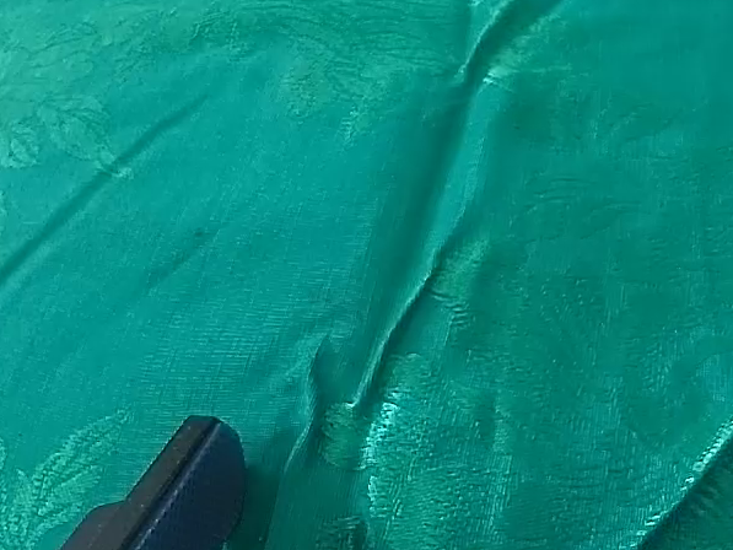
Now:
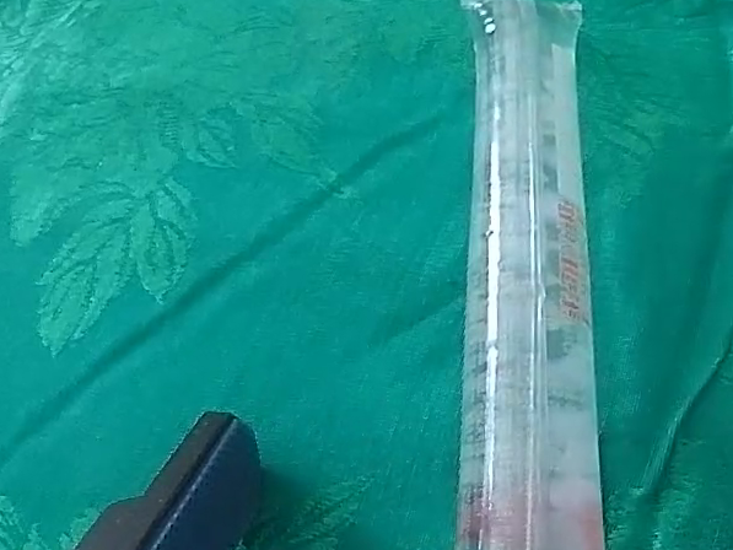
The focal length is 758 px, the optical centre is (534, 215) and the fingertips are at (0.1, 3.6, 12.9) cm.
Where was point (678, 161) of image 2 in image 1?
[406, 102]
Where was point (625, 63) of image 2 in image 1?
[372, 23]
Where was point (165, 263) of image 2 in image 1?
out of view
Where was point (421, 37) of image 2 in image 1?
[195, 25]
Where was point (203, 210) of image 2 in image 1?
[10, 205]
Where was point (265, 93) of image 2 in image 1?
[65, 98]
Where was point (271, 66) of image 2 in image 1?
[72, 72]
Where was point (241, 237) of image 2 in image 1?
[37, 223]
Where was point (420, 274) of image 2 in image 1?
[173, 230]
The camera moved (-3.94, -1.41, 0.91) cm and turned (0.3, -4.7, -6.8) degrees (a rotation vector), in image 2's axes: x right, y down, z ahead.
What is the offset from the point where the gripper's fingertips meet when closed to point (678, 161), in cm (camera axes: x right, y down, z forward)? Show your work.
Same point in image 1: (406, 102)
Lens distortion: small
With the camera's turn undone = (406, 102) rotated by (-0.3, 4.7, 6.8) degrees = (483, 97)
Disparity in x = 483 - 678 = -195 px
Pixels from centre = 483 - 534 = -51 px
Depth = (focal length * move right - pixels from centre * move ahead) / disparity = (758 * (-3.94) - (-51) * 0.91) / (-195) = (-2986.52 - (-46.41)) / (-195) = -2940.11 / (-195) = 15.1 cm
Right of the camera = (x - centre x) * depth / focal length = (678 - 534) * 15.1 / 758 = 2.9 cm
Down from the camera = (y - centre y) * depth / focal length = (161 - 215) * 15.1 / 758 = -1.1 cm
From the fingertips = (right, down, depth) - fingertips = (2.9, -1.1, 15.1) - (0.1, 3.6, 12.9) = (2.8, -4.7, 2.2) cm
Would closing now pinch that exact spot? no
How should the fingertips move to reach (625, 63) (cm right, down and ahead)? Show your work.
Same point in image 1: (372, 23)
Lens distortion: small
With the camera's turn undone = (372, 23) rotated by (-0.3, 4.7, 6.8) degrees = (459, 16)
Disparity in x = 459 - 625 = -166 px
Pixels from centre = 459 - 534 = -75 px
Depth = (focal length * move right - pixels from centre * move ahead) / disparity = (758 * (-3.94) - (-75) * 0.91) / (-166) = (-2986.52 - (-68.25)) / (-166) = -2918.27 / (-166) = 17.6 cm
Right of the camera = (x - centre x) * depth / focal length = (625 - 534) * 17.6 / 758 = 2.1 cm
Down from the camera = (y - centre y) * depth / focal length = (63 - 215) * 17.6 / 758 = -3.5 cm
From the fingertips = (right, down, depth) - fingertips = (2.1, -3.5, 17.6) - (0.1, 3.6, 12.9) = (2.0, -7.1, 4.7) cm
Would closing now pinch that exact spot? no
